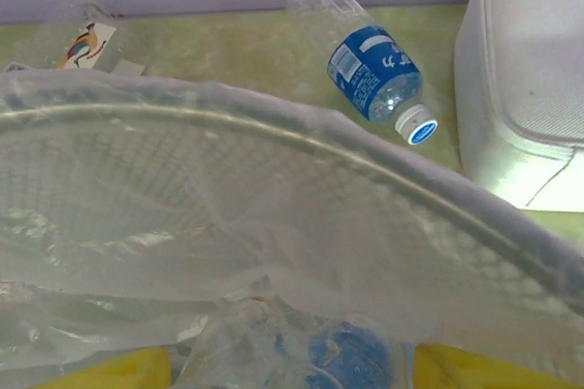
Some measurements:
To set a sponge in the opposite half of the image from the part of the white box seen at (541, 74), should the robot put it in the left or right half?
left

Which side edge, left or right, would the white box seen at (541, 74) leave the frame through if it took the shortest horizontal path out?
right

